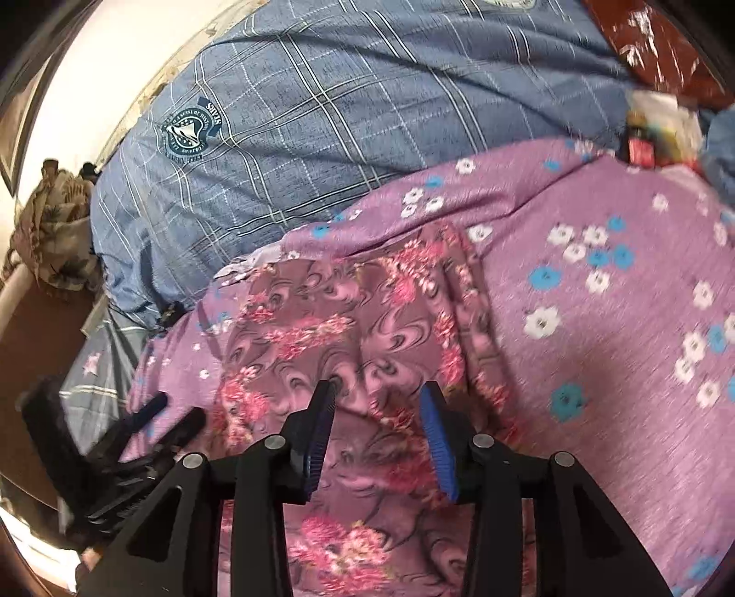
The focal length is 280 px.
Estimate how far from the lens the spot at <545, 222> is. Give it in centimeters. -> 21.4
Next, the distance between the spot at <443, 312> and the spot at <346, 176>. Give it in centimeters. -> 26.3
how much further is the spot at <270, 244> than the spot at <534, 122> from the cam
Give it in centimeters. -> 11.7
